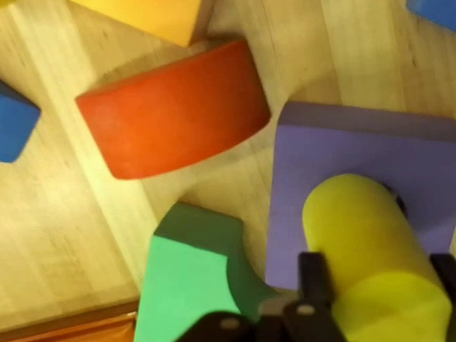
From the camera's spot, on which side of the yellow cylinder @ [392, 306] should I tell someone to look for the red curved block @ [167, 117], right or left? -> left
In a mirror-image copy of this photo, is the red curved block @ [167, 117] to the left or right of the yellow cylinder @ [392, 306]? -> right
